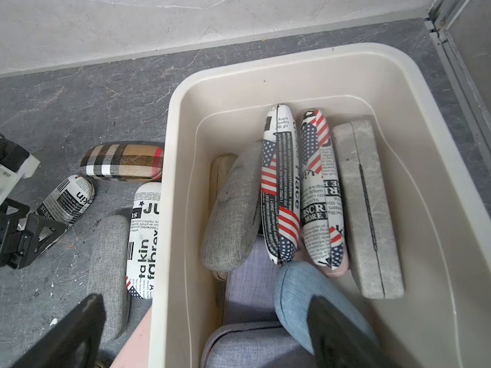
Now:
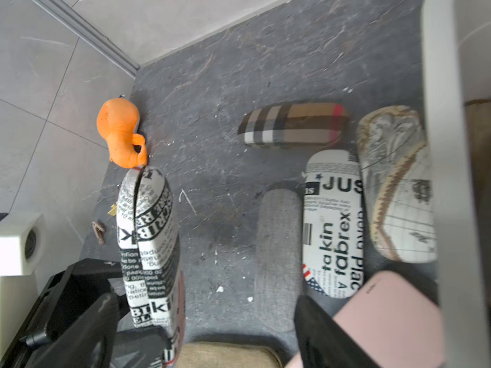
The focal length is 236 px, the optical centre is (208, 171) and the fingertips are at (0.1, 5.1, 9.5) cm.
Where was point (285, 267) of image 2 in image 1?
[111, 283]
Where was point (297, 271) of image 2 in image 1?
[121, 284]
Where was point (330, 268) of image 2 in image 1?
[144, 275]
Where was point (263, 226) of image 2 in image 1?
[96, 250]
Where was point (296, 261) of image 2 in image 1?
[121, 275]
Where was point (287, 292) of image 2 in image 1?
[112, 304]
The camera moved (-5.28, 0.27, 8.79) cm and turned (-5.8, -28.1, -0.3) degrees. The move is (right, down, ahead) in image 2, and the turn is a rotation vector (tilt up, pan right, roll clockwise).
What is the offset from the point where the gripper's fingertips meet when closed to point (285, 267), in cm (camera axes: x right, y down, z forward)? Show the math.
In image 1: (111, 283)
Lens distortion: small
With the camera's turn undone = (111, 283) rotated by (5.8, 28.1, 0.3) degrees = (233, 248)
Parallax in x = 233 - 285 = -52 px
Pixels from centre = 233 - 208 = 25 px
Depth = (focal length * move right - pixels from centre * move ahead) / parallax = (236 * (-5.28) - 25 * 8.79) / (-52) = (-1246.08 - 219.75) / (-52) = -1465.83 / (-52) = 28.2 cm
Right of the camera: about 9.2 cm
Down from the camera: about 10.8 cm
Offset = (right, down, depth) - fingertips = (9.2, 10.8, 28.2) - (0.1, 5.1, 9.5) = (9.1, 5.7, 18.7) cm
Between the fingers? no
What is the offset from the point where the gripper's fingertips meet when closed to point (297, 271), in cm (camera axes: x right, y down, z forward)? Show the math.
In image 1: (121, 284)
Lens distortion: small
With the camera's turn undone = (121, 284) rotated by (5.8, 28.1, 0.3) degrees = (241, 251)
Parallax in x = 241 - 297 = -56 px
Pixels from centre = 241 - 208 = 33 px
Depth = (focal length * move right - pixels from centre * move ahead) / parallax = (236 * (-5.28) - 33 * 8.79) / (-56) = (-1246.08 - 290.07) / (-56) = -1536.15 / (-56) = 27.4 cm
Right of the camera: about 10.4 cm
Down from the camera: about 11.0 cm
Offset = (right, down, depth) - fingertips = (10.4, 11.0, 27.4) - (0.1, 5.1, 9.5) = (10.3, 5.9, 17.9) cm
Between the fingers? no
